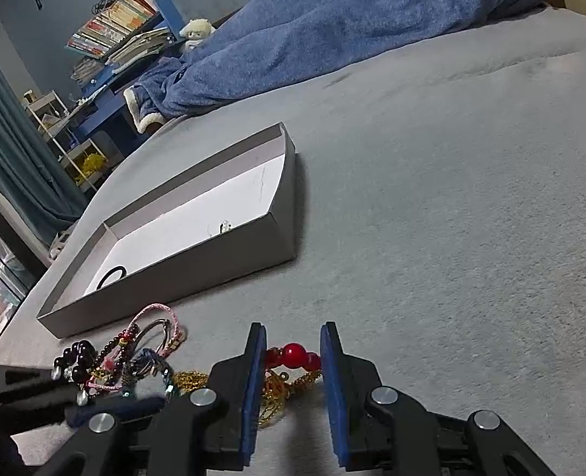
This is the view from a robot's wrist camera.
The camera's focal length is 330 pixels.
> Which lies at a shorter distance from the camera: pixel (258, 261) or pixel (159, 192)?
Pixel (258, 261)
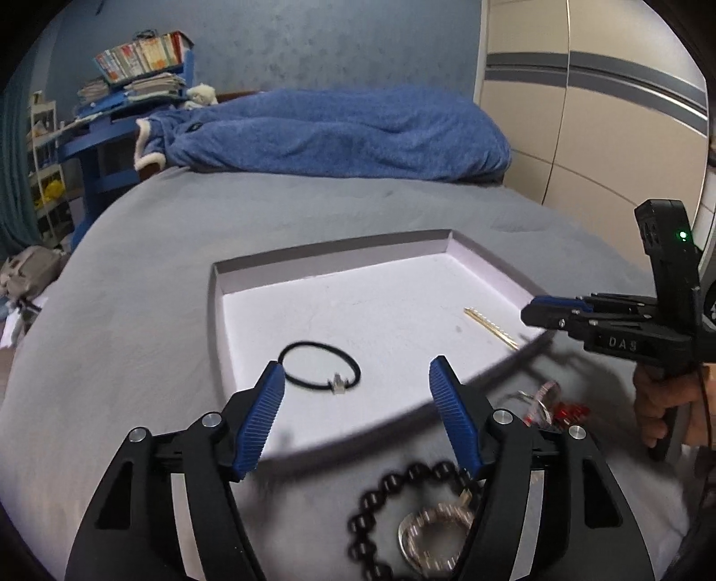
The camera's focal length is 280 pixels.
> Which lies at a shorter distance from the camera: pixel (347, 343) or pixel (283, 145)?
Pixel (347, 343)
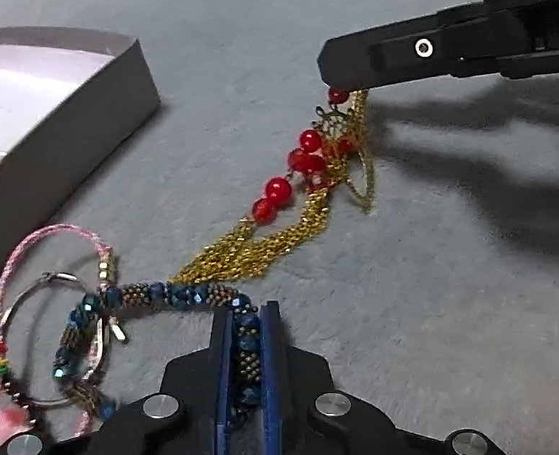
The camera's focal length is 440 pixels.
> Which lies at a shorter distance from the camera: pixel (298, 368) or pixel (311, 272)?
Pixel (298, 368)
